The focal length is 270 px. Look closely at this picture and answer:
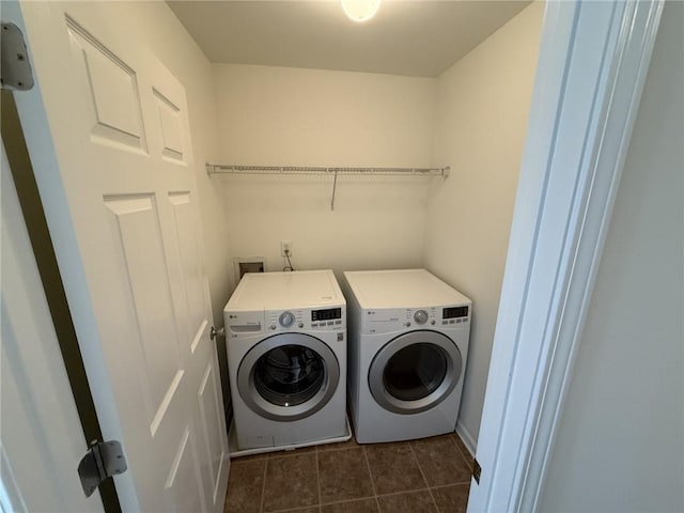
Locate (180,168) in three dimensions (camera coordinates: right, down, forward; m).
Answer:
(-0.57, -0.31, 0.96)

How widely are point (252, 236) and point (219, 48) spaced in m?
1.14

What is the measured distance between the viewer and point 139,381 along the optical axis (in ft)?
2.07

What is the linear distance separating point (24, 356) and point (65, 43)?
49cm

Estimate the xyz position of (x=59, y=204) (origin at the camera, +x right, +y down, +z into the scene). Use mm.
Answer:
(-444, -81, 431)

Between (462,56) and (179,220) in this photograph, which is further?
(462,56)

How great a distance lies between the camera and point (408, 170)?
194 cm

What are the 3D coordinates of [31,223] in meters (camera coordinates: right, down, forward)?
(-0.52, -0.05, 0.46)

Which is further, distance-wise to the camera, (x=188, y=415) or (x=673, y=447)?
(x=188, y=415)

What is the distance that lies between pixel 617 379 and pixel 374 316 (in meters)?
0.99

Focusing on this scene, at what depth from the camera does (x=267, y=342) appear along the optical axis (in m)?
1.43

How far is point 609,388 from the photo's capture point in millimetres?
555

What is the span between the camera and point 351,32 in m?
1.43

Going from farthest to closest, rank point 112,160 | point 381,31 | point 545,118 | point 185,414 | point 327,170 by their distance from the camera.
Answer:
point 327,170, point 381,31, point 185,414, point 112,160, point 545,118

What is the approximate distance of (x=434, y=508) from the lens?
54.5 inches

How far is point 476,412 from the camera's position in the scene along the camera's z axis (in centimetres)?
164

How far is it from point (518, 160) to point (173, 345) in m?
1.59

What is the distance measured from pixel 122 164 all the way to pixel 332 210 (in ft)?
5.12

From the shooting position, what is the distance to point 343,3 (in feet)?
3.36

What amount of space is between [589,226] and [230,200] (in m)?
1.96

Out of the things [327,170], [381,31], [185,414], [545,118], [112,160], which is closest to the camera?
[545,118]

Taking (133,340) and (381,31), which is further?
(381,31)

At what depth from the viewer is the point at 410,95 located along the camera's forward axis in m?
2.00
